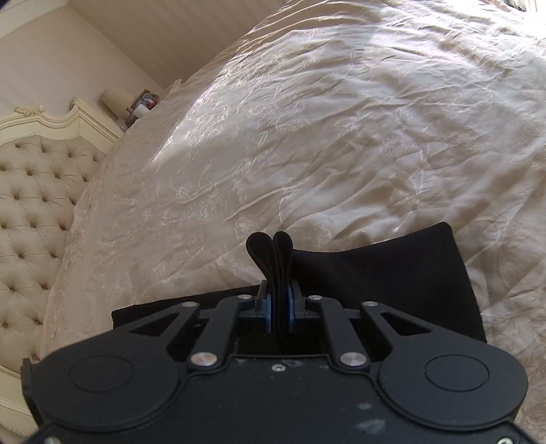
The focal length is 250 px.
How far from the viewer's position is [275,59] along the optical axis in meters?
0.654

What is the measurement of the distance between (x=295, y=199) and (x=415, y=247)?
0.177 metres

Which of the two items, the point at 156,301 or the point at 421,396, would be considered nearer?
the point at 421,396

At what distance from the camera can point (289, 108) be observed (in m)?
0.467

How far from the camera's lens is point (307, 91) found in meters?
0.466

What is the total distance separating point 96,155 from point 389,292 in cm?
160.7

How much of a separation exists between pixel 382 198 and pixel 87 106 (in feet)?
5.912

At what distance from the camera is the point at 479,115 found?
0.783ft

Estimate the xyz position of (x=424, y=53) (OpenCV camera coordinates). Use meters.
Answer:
(0.279, -0.331, 0.348)

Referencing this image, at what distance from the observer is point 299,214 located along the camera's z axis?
1.099ft

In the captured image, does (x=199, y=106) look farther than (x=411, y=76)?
Yes

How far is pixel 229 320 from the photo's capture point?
0.254 ft

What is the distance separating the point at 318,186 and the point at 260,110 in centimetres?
29.8

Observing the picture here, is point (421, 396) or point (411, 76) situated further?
point (411, 76)

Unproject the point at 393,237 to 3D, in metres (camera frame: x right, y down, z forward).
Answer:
(0.120, 0.013, 0.250)

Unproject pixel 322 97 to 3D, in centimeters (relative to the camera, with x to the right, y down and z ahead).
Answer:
(7.9, -23.7, 42.7)

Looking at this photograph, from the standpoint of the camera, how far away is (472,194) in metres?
0.214

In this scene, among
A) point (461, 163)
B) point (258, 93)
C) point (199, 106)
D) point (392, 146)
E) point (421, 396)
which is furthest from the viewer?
point (199, 106)

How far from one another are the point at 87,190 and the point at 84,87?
3.234 feet

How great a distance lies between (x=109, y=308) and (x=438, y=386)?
2.347 feet

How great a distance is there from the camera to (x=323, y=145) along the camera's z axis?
0.368 metres

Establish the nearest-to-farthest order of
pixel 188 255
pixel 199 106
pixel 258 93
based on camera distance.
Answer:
pixel 188 255
pixel 258 93
pixel 199 106

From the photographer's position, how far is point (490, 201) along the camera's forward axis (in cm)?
19.8
